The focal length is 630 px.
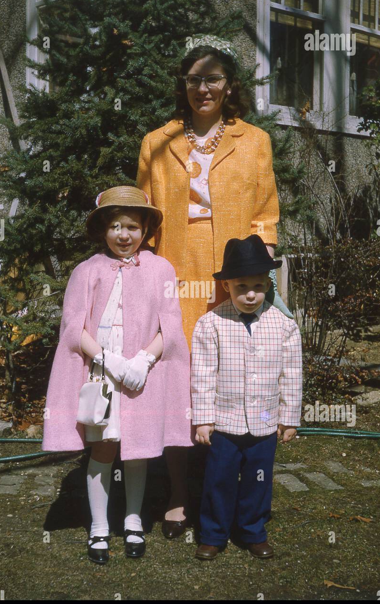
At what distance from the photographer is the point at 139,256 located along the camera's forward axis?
3.06 meters

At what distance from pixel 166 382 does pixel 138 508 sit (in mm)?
619

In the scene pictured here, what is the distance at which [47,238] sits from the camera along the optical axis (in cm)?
458

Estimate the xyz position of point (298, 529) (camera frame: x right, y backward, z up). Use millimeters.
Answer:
(560, -3253, -1173)

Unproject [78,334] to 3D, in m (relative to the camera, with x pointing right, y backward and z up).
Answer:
(-0.50, -2.86, -0.15)

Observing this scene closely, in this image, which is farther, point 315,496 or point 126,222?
point 315,496

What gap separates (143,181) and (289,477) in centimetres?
203

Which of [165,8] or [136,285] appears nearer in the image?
[136,285]

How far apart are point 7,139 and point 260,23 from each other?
3.08 metres

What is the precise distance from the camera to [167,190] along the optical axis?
321cm

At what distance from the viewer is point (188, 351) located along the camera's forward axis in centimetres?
303

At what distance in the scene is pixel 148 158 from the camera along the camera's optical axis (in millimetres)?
3310

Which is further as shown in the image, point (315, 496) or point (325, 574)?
point (315, 496)

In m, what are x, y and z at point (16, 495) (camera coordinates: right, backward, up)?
(-1.00, -3.65, -1.12)

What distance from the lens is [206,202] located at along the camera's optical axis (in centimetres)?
317

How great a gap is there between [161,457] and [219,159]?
208 centimetres

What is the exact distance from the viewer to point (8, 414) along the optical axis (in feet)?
16.2

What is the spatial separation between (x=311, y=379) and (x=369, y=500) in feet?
5.14

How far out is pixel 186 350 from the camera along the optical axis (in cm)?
301

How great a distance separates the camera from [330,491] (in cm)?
373

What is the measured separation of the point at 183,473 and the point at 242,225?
130 centimetres
